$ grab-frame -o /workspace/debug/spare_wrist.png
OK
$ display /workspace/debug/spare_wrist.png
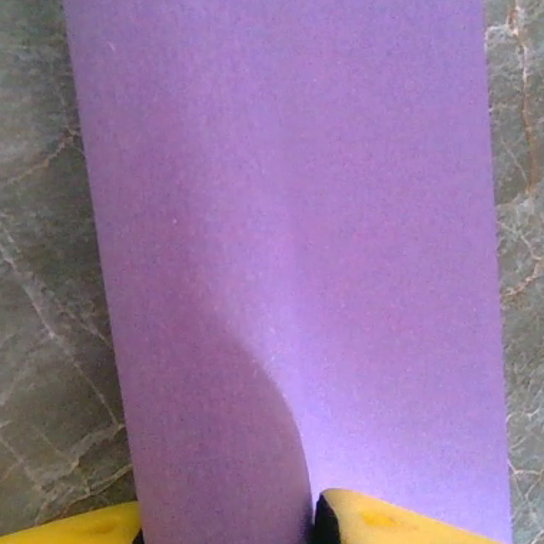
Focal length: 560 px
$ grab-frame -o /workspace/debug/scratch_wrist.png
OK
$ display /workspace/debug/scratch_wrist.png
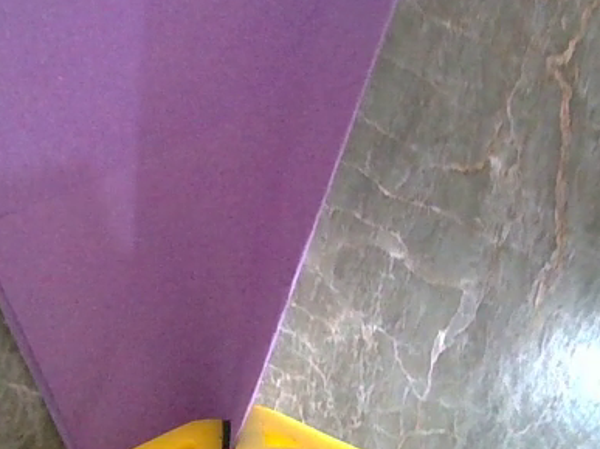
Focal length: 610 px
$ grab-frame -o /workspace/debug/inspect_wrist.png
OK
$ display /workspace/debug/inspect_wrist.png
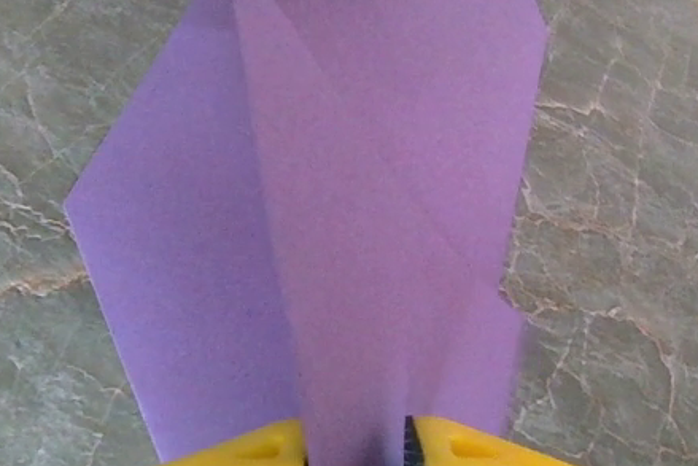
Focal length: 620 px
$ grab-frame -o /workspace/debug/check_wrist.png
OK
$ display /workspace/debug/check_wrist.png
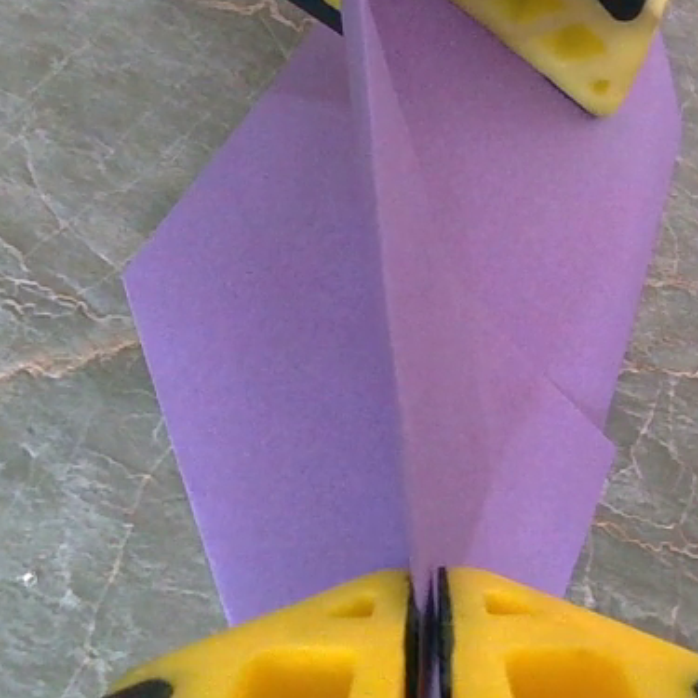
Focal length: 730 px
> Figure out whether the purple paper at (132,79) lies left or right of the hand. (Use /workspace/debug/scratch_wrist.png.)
left
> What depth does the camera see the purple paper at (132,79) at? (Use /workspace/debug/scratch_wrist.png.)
~10.3 cm
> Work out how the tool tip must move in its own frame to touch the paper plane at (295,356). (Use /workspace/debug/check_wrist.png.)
left by 2.5 cm; up by 1.1 cm; forward by 4.8 cm
